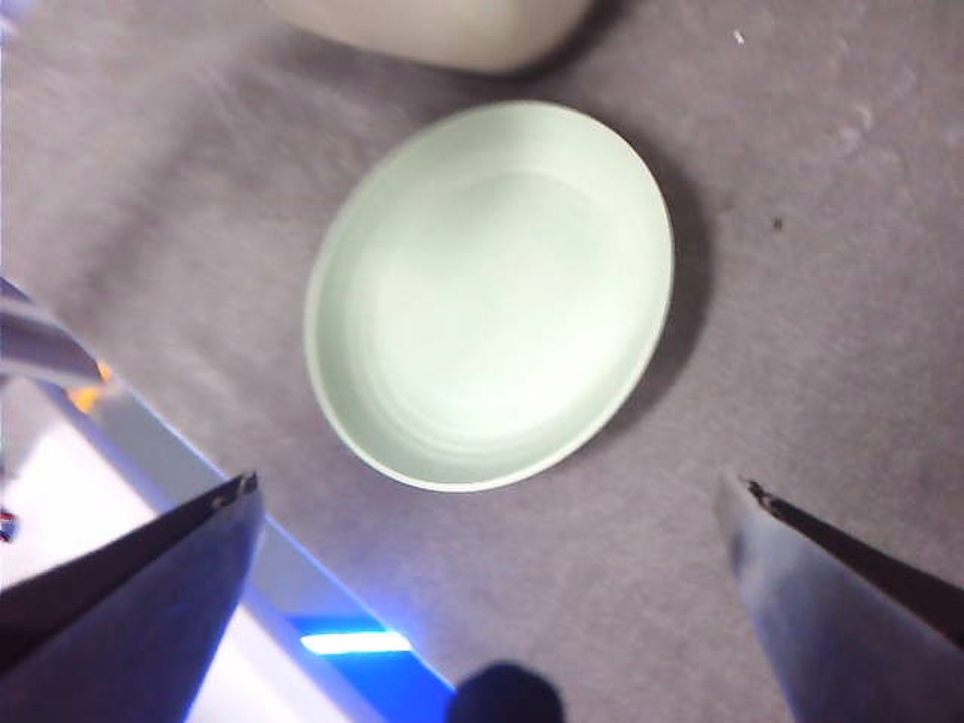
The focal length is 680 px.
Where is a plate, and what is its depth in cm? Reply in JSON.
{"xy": [490, 294], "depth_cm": 35.0}
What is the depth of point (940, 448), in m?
0.250
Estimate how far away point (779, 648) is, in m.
0.106
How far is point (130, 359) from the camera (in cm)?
47.0
